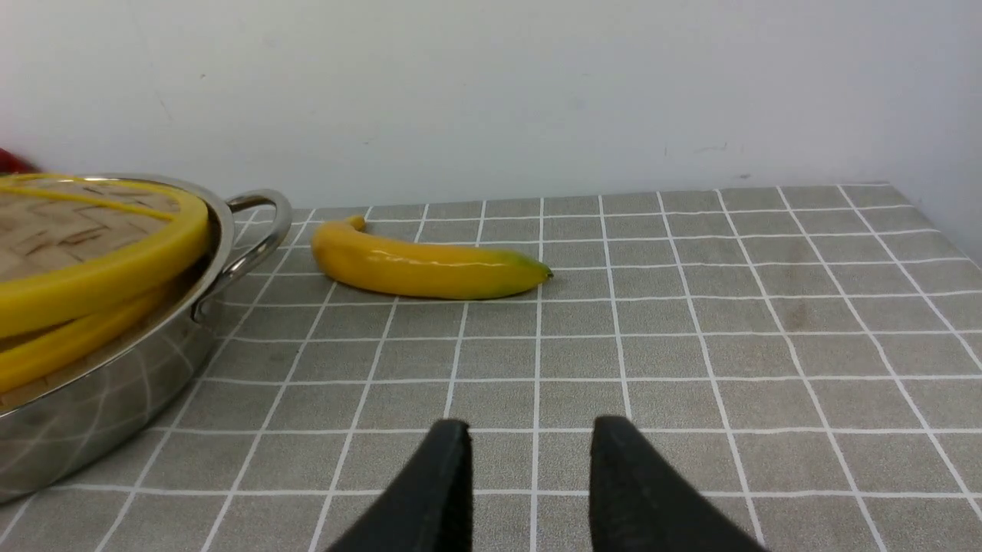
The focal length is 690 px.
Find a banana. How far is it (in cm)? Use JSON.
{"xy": [383, 265], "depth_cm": 45.5}
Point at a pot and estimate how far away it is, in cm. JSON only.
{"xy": [83, 416], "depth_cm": 31.1}
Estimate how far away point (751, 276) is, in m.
0.463
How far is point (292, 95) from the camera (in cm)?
54.9
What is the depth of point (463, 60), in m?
0.528
